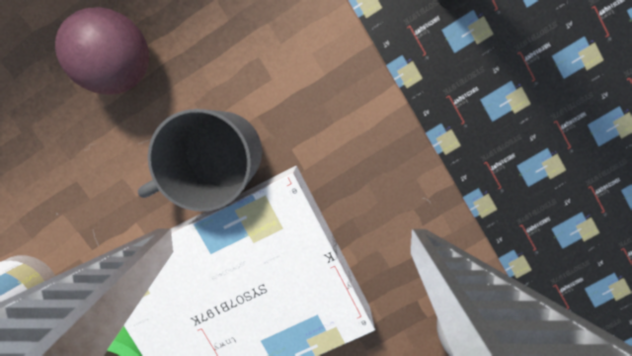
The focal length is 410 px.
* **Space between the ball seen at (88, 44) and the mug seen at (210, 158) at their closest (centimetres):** 4.8
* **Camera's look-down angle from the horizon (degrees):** 80
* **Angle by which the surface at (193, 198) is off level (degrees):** 88
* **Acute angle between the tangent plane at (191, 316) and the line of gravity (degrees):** 90
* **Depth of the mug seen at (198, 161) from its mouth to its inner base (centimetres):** 7.0
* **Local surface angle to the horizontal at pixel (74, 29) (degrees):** 25
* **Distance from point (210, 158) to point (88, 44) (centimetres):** 12.9
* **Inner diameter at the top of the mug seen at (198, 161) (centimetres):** 7.2
